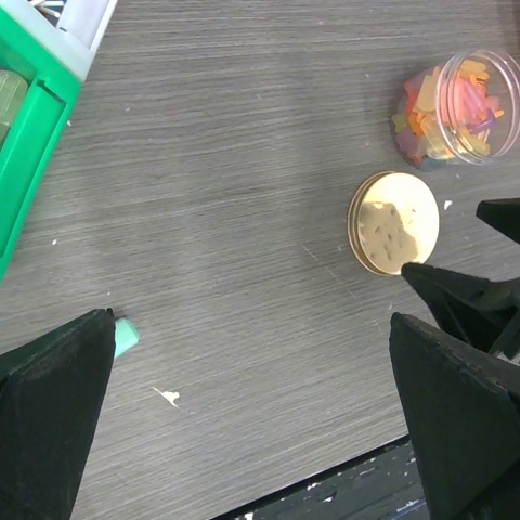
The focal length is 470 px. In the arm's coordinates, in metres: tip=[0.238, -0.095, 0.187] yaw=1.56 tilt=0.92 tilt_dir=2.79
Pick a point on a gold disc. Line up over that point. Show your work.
Gold disc: pixel (394, 217)
Spot straight below the gripper: (149, 283)
Gap right in the image ≈ 0.191 m
Gap up in the image ≈ 0.049 m
Image right, in the arm's axes = (cos(yaw), sin(yaw)) = (cos(1.56), sin(1.56)) = (0.011, 1.000)
Image up, in the arm's axes = (-sin(yaw), cos(yaw)) = (-1.000, 0.011)
Move = gap right · image right + gap up · image up = 0.191 · (0.011, 1.000) + 0.049 · (-1.000, 0.011) = (-0.047, 0.192) m
New position = tip + move = (0.238, -0.095) + (-0.047, 0.192) = (0.191, 0.097) m
Length of the move = √((-0.047)² + 0.192²) = 0.198 m
Already lined up (within 0.02 m)? 0.198 ≥ 0.02, so no
